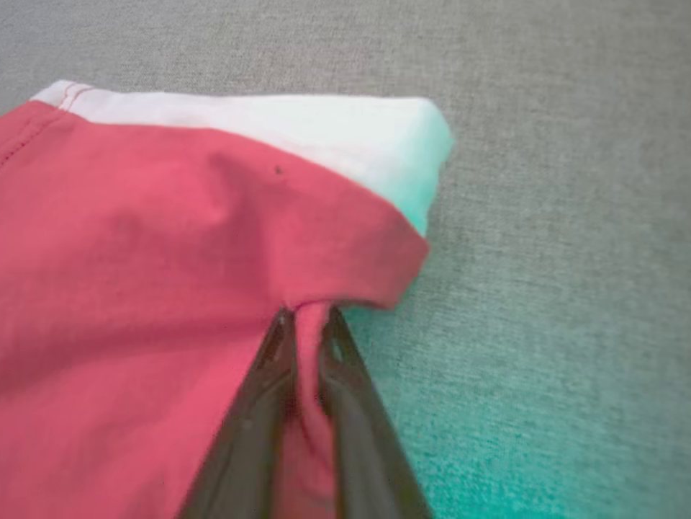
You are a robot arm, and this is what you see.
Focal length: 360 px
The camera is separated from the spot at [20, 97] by 16.3 cm.
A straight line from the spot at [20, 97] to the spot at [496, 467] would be 25.3 cm long.
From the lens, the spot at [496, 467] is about 8.7 cm away.
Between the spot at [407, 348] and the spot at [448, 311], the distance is 1.5 cm.
